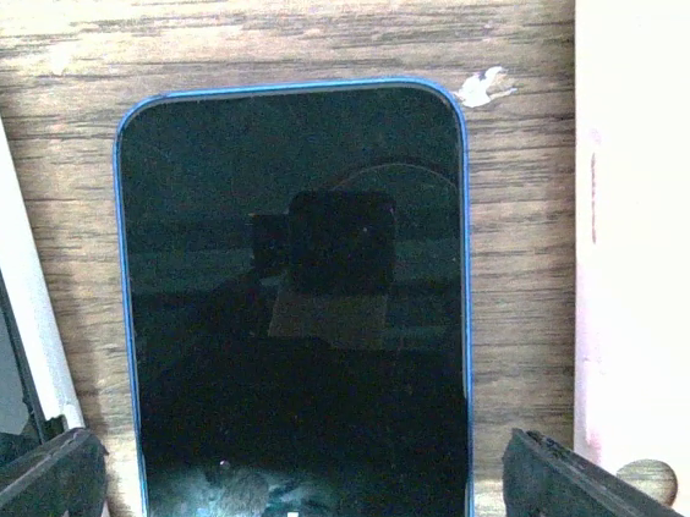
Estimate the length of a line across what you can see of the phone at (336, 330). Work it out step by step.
Physical size ≈ 7.2 cm
Opposite edges: (127, 335), (469, 328)
Size in pixels = √((469 − 127)² + (335 − 328)²) = 342 px
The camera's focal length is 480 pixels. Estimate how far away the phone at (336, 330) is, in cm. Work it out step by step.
Depth = focal length × physical size / size in pixels = 480 × 7.2 / 342 = 10.1 cm
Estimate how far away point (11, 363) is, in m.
0.098
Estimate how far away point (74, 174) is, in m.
0.105
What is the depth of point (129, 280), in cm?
10.1
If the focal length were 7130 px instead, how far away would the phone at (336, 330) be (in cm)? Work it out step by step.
Depth = focal length × physical size / size in pixels = 7130 × 7.2 / 342 = 150.1 cm
